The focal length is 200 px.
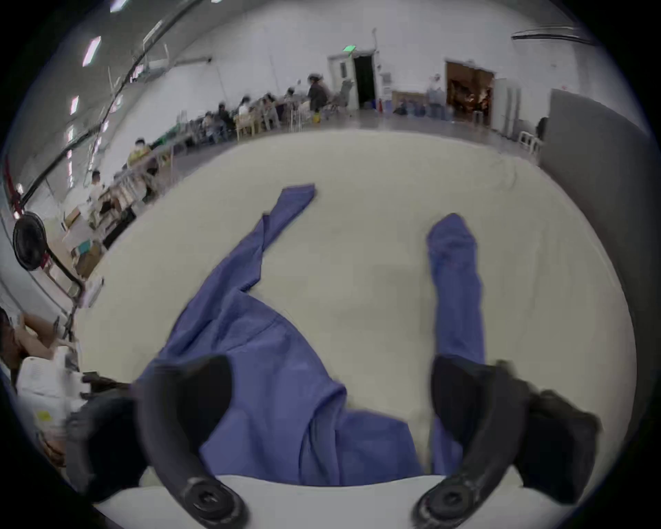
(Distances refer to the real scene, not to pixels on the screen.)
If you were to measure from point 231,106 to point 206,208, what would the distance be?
28.622 feet

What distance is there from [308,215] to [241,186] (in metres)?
0.334

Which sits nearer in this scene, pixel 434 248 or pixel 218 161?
pixel 434 248

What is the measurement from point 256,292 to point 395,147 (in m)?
0.711

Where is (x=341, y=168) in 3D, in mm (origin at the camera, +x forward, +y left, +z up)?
(531, -32, 283)

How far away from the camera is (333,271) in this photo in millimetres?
279

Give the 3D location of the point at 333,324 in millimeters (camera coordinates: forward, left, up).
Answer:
(225, -3, -71)

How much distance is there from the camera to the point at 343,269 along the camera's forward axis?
0.279 metres

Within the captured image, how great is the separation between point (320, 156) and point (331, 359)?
65.3 centimetres

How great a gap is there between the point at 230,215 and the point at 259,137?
4761 mm

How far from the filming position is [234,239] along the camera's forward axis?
363 millimetres

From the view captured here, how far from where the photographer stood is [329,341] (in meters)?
0.212

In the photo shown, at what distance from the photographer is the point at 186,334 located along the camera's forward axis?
22.0 cm

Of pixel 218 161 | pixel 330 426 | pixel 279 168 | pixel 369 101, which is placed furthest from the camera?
pixel 369 101

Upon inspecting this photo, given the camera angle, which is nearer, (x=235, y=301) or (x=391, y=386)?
(x=391, y=386)

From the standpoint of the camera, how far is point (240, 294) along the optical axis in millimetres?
251

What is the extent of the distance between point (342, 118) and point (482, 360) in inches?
217.66

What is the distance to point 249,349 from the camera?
0.208 m

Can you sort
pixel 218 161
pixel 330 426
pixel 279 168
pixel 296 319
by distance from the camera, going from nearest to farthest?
1. pixel 330 426
2. pixel 296 319
3. pixel 279 168
4. pixel 218 161

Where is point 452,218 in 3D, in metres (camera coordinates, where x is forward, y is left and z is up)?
(0.309, -0.224, 0.085)

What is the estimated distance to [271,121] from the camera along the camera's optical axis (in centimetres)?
424.0

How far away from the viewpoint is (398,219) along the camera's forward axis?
341 mm

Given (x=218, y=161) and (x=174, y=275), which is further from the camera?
(x=218, y=161)
